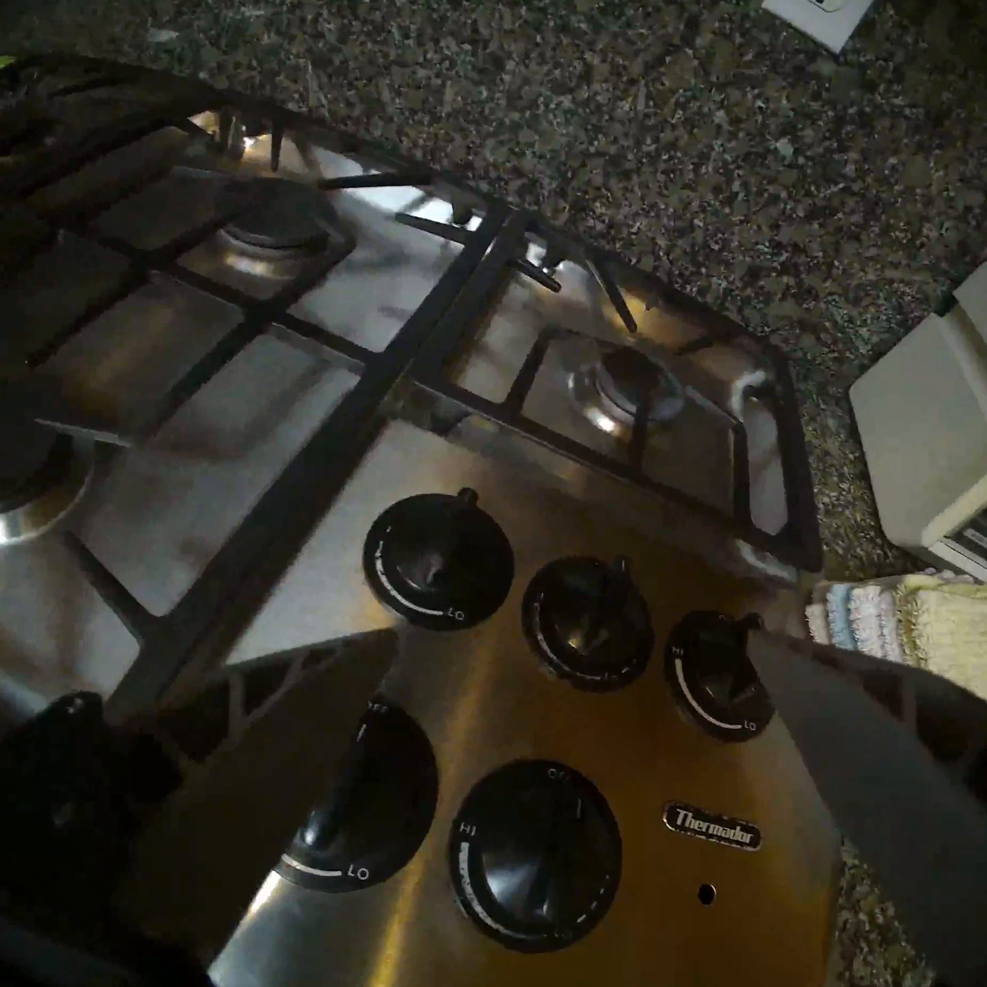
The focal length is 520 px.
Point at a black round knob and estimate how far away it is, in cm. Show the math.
Location: (536, 836)
Opposite edges: (534, 760), (534, 951)
Size in the image = 951 - 760 = 191 px
Real size ≈ 6.8 cm
Distance = focal length * real size / size in the image = 520 * 6.8 / 191 = 18.5 cm
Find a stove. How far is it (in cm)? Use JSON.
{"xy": [274, 393], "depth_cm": 26.8}
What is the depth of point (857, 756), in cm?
7.3
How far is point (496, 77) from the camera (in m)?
0.40
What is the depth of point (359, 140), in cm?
38.9
